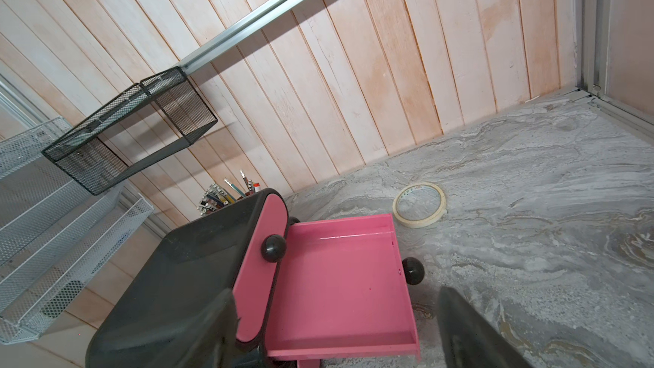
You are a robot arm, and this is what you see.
In the gripper's forward direction, the gap from the tips to the pink drawer at (341, 288) measures 6 inches.
